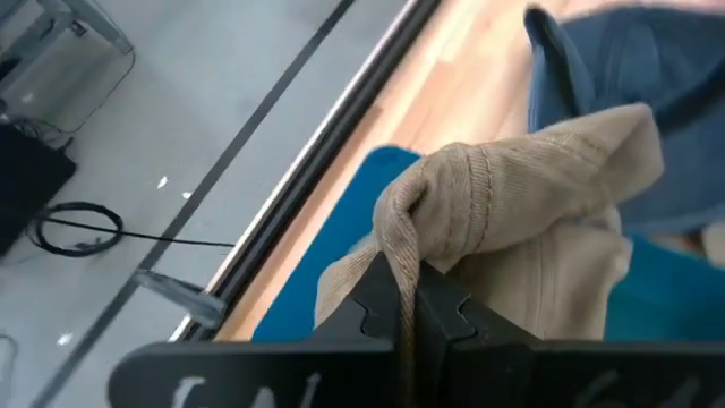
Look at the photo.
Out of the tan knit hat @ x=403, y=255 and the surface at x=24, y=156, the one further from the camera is the surface at x=24, y=156.
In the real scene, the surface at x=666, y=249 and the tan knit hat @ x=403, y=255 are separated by 0.7 ft, point to point.
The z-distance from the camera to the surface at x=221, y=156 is 5.4 ft.
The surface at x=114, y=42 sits 7.3 ft from the camera.
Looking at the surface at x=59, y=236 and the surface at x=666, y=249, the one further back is the surface at x=59, y=236.
